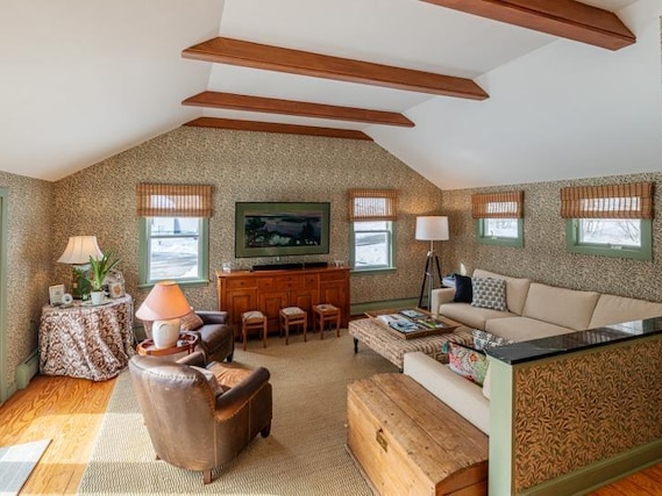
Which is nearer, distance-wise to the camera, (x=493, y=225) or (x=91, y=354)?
(x=91, y=354)

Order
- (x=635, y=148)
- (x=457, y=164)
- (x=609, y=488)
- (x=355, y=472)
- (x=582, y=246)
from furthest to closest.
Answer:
(x=457, y=164), (x=582, y=246), (x=635, y=148), (x=355, y=472), (x=609, y=488)

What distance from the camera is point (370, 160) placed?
6.37 m

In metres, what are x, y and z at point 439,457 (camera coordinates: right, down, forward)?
(0.52, 1.01, 1.79)

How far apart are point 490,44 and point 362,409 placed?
10.1ft

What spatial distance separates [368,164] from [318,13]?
3.82 m

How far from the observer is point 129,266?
5.01 m

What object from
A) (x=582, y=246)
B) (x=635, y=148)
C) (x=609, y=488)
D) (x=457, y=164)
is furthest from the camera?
(x=457, y=164)

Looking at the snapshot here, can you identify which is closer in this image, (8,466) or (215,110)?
(8,466)

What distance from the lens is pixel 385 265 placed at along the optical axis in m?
6.61

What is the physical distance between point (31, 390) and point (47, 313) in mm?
751

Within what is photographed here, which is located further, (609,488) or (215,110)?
(215,110)

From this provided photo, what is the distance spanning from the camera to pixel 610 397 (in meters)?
1.93

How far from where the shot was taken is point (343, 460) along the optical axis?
103 inches

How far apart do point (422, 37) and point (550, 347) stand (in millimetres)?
2515

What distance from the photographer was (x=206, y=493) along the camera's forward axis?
2305 mm

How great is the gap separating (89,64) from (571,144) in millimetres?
4619

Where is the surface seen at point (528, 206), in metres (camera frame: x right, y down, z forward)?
(2.89, -0.61, 5.39)

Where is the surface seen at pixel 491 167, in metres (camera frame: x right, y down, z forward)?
(2.38, -1.19, 5.46)

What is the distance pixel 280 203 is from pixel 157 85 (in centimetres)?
259

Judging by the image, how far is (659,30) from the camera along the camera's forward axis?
2.55 m

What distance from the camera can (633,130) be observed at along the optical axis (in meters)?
3.51

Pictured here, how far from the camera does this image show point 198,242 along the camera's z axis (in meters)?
5.39
